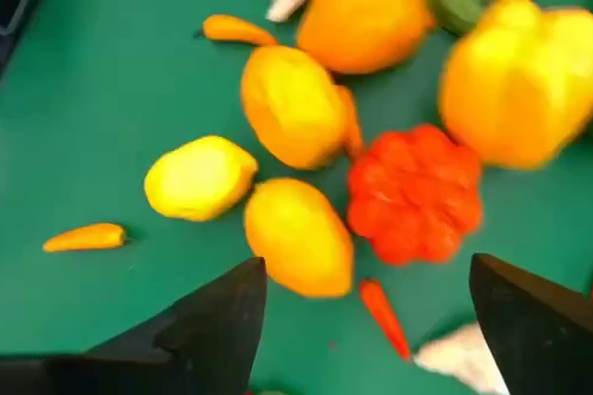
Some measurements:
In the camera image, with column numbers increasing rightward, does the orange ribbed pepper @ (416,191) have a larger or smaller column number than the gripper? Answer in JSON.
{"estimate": "larger"}

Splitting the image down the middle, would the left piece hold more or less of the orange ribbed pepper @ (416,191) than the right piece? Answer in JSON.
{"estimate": "less"}

